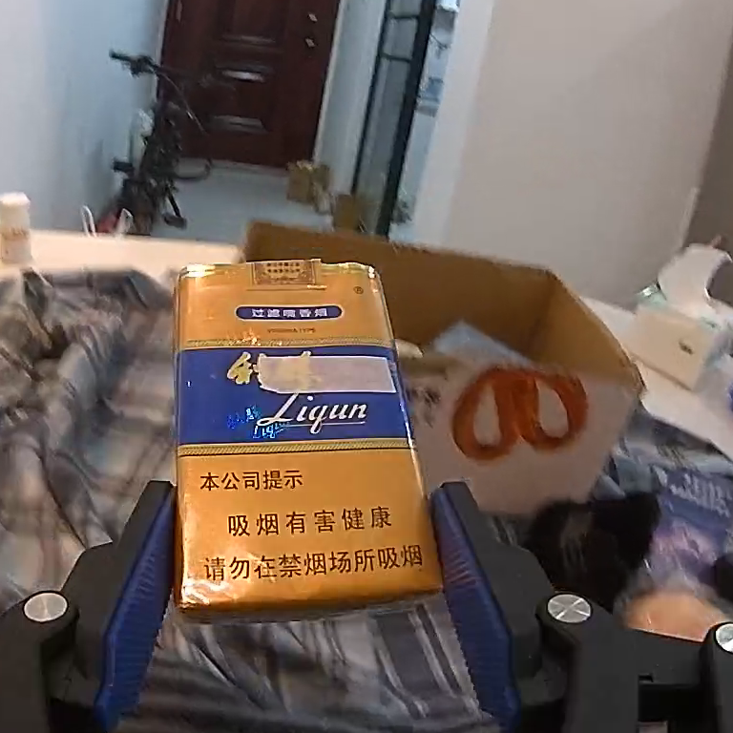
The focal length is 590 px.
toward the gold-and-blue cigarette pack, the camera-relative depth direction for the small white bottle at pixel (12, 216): closer
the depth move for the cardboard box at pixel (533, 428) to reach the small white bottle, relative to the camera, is farther
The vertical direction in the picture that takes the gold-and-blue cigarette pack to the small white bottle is up.
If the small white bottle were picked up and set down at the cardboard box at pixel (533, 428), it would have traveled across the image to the right.
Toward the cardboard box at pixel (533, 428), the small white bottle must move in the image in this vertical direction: down.
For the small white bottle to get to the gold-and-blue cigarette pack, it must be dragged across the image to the right.
